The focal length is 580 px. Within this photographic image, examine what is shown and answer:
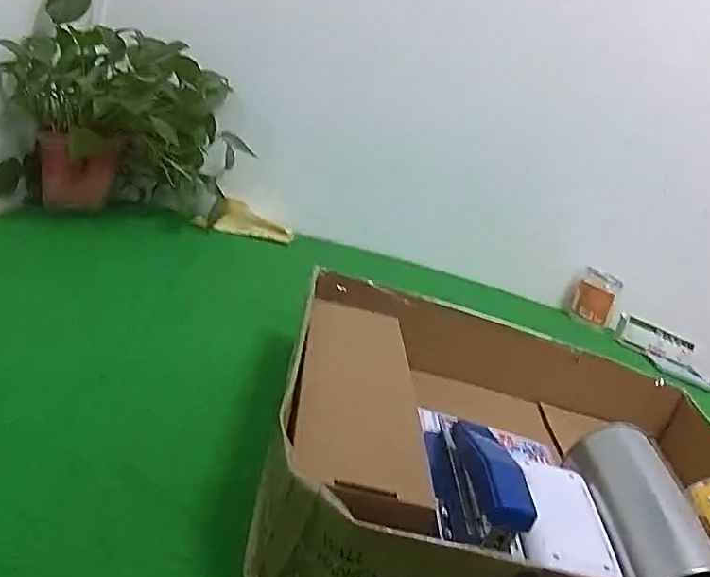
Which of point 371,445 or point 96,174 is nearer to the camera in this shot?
point 371,445

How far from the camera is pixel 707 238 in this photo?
1.136m

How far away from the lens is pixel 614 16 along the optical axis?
1000 mm

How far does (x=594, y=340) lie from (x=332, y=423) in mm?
869

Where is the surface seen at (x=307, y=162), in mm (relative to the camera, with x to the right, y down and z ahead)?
(-83, -245, 1109)

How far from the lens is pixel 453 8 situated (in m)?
1.004

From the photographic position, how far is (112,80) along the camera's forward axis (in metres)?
0.844

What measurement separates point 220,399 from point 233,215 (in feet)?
2.152

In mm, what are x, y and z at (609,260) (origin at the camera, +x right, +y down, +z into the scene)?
(537, -86, 1163)

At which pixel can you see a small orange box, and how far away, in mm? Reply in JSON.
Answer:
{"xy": [595, 296], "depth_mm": 1140}

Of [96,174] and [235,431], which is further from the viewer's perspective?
[96,174]

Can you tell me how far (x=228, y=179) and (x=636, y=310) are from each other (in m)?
0.894

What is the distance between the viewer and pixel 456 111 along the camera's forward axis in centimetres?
107.5

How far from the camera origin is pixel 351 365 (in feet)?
1.408

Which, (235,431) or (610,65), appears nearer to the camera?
(235,431)

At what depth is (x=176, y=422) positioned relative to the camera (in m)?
0.430

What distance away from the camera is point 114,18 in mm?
982

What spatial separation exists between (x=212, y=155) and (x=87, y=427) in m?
0.791
